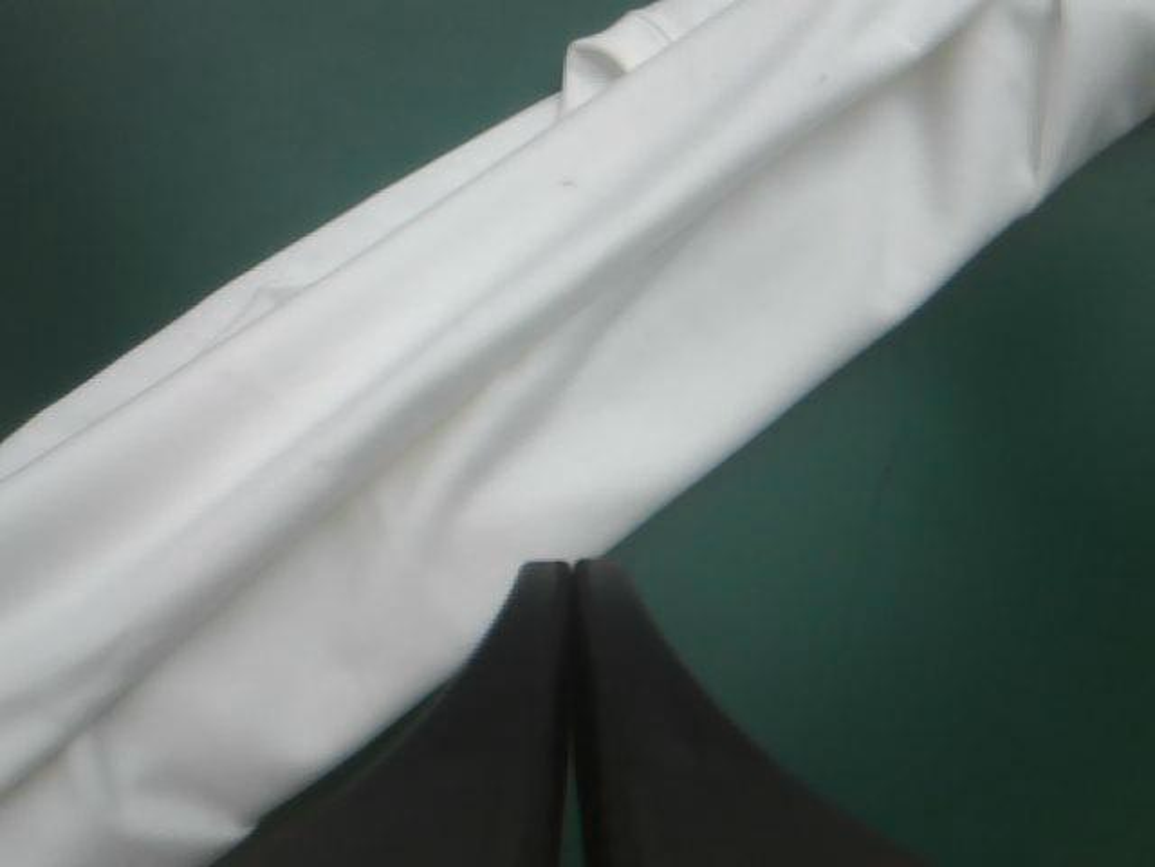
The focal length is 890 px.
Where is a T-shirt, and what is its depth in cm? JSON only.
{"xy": [452, 416], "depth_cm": 26.7}
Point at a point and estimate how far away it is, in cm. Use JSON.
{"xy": [572, 582], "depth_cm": 10.8}
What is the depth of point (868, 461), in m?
0.291
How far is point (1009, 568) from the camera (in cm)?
28.9
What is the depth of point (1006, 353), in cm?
30.2
